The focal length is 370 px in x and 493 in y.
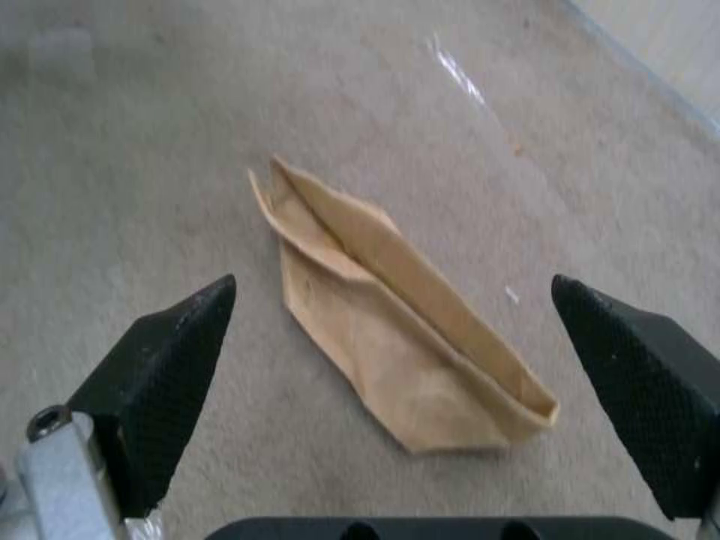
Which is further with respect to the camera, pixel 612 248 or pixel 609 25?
pixel 609 25

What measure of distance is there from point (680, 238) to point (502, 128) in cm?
21.8

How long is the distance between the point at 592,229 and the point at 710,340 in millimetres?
123

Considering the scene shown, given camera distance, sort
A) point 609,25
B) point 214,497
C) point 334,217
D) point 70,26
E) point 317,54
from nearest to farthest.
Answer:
1. point 214,497
2. point 334,217
3. point 70,26
4. point 317,54
5. point 609,25

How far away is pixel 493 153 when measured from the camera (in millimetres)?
408

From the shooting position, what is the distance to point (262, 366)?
236 mm

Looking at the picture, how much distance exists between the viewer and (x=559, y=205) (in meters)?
0.388

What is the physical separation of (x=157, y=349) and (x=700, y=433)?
0.114 metres

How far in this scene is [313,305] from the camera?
0.255 meters

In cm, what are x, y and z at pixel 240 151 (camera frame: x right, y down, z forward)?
(-10.4, -7.7, 32.0)

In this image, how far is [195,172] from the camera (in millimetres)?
297

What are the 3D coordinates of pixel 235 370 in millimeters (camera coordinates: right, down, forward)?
(-78, 48, 230)

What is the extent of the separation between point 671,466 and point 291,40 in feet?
1.455

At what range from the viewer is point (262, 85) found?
0.372m

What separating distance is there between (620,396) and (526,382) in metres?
0.163

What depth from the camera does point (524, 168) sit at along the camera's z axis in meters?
0.408

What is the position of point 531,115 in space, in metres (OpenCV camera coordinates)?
(0.223, -0.150, 0.469)

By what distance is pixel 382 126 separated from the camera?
1.262 feet

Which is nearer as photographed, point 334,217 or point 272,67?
point 334,217

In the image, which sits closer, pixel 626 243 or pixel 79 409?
pixel 79 409

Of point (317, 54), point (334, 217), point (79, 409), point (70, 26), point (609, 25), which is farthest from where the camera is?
point (609, 25)

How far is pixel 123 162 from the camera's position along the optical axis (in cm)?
28.1

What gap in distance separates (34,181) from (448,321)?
298mm
